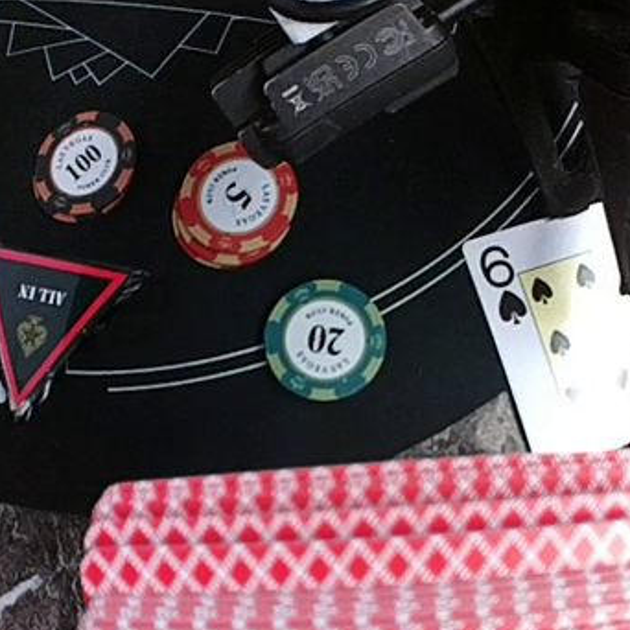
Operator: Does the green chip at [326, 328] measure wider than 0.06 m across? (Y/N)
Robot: N
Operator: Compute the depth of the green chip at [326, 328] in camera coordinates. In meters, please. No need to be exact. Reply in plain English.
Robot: It's 0.21 m away.
